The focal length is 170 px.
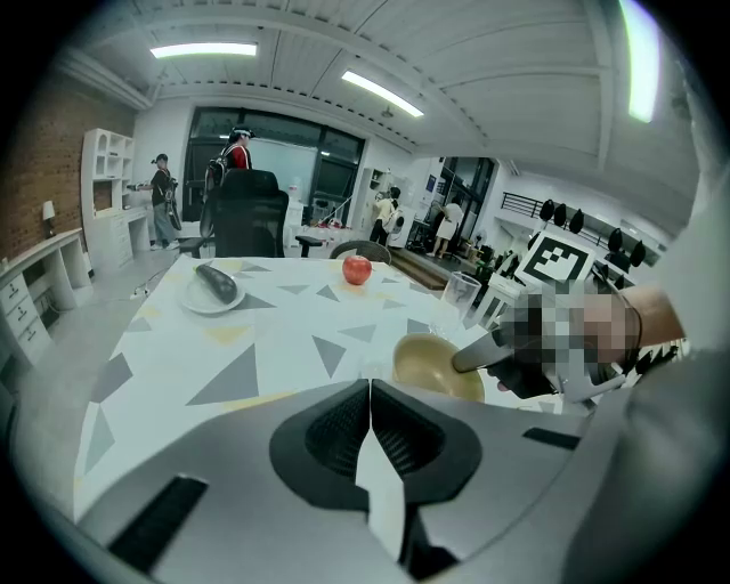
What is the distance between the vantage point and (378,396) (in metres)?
0.09

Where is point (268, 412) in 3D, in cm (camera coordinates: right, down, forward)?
(-4.2, 5.0, 5.8)

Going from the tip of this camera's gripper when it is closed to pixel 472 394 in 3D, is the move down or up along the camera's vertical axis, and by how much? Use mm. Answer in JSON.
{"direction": "down", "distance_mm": 64}

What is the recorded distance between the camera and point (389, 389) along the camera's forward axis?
92mm

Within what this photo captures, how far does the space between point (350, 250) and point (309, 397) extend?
1.59 metres

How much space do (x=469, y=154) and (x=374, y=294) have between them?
12.605 feet

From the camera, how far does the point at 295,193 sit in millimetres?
2710

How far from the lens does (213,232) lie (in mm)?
780

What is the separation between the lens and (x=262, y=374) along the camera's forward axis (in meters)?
0.18

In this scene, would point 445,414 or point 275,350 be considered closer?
point 445,414

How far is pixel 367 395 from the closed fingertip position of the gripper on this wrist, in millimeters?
18

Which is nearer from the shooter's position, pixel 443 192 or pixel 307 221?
pixel 307 221

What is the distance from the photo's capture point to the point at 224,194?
74.4 centimetres

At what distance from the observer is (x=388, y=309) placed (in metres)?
0.39

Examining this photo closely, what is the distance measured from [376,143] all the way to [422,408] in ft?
14.27

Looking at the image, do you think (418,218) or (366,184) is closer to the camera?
(366,184)

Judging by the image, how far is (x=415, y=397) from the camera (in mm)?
80

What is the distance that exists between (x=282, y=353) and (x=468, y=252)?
5862mm

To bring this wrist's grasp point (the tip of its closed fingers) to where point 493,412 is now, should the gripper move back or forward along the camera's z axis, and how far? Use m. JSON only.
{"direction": "back", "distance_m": 0.057}

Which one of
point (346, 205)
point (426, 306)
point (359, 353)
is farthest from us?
point (346, 205)

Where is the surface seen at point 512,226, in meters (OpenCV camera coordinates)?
(4.427, -2.113, 4.186)

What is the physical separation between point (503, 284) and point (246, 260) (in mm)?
1457

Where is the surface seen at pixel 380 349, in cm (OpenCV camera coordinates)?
(1.9, 8.7, 26.8)

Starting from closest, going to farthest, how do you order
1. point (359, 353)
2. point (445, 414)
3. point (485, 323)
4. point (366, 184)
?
1. point (445, 414)
2. point (359, 353)
3. point (485, 323)
4. point (366, 184)

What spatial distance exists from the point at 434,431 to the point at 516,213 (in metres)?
6.40

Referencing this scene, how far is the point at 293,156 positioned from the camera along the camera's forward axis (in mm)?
2649

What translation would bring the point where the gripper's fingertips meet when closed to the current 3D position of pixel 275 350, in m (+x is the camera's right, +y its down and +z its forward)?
(-0.135, 0.023, 0.103)
